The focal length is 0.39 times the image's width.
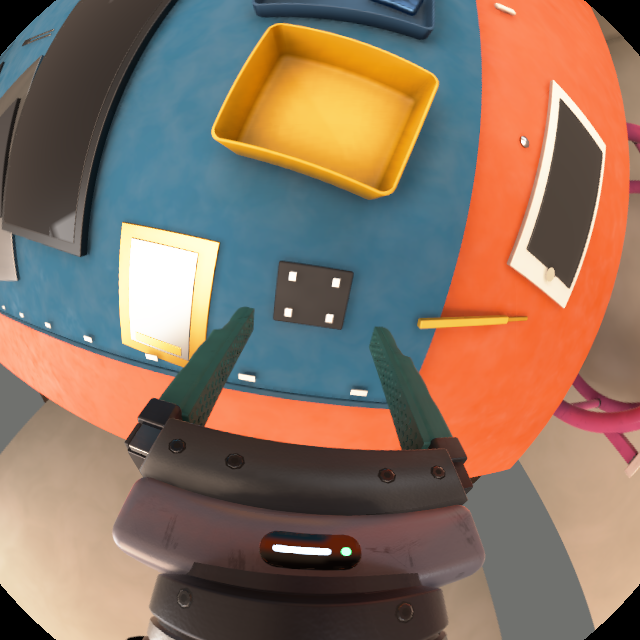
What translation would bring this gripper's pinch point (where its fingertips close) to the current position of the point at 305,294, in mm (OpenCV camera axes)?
(-9, -29, 65)

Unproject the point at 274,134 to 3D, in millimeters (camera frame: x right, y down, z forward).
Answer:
(-40, -163, 176)

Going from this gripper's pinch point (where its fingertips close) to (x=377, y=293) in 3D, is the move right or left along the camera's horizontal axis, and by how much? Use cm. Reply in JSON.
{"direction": "right", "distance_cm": 6.1}

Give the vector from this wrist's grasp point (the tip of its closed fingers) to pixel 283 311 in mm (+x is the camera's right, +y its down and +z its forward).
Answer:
(-31, -14, 72)

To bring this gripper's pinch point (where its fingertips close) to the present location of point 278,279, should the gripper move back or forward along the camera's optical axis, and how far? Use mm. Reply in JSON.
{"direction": "forward", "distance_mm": 59}

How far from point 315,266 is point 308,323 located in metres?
0.057

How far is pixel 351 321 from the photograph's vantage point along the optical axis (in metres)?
0.251

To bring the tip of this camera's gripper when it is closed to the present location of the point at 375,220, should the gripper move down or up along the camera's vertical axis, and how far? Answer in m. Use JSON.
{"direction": "up", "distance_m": 0.096}

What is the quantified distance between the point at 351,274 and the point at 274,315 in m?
0.084

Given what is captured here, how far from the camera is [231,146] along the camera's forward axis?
0.482 feet

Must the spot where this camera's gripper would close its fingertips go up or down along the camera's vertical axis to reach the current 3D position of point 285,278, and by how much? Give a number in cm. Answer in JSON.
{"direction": "up", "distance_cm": 4.4}

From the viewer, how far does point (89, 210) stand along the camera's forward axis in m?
0.186

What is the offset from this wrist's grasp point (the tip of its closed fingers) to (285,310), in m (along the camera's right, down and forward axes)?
(-0.028, -0.015, 0.069)

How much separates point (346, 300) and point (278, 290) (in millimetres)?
65

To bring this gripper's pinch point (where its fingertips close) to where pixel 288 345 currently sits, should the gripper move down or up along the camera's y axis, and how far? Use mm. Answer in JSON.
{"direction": "down", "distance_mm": 21}

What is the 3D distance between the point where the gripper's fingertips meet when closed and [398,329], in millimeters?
123

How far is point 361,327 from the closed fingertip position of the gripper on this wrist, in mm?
98

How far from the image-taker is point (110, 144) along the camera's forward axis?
0.532 ft

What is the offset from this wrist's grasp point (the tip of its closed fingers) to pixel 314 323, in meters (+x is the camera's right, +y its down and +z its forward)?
(-0.001, -0.002, 0.077)

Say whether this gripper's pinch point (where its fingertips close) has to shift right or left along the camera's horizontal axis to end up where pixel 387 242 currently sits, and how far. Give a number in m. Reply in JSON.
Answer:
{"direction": "right", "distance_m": 0.067}
